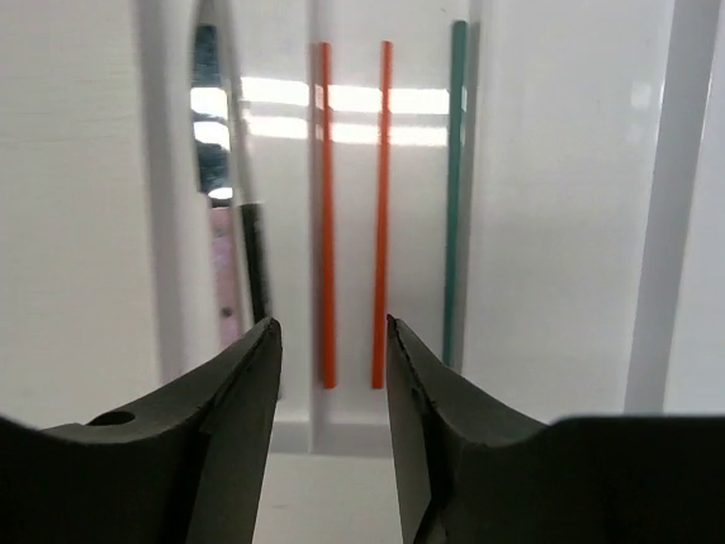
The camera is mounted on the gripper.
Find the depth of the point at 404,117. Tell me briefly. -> About 10.4 inches from the camera.
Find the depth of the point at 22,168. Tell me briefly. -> About 10.8 inches from the camera.
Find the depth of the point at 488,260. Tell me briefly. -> About 10.9 inches from the camera.
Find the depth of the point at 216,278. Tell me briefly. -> About 11.1 inches from the camera.
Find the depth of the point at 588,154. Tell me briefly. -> About 10.5 inches from the camera.
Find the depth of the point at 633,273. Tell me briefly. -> About 11.0 inches from the camera.
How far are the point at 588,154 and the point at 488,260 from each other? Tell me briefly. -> It comes to 3.0 inches.
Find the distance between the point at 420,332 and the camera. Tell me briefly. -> It's about 11.3 inches away.
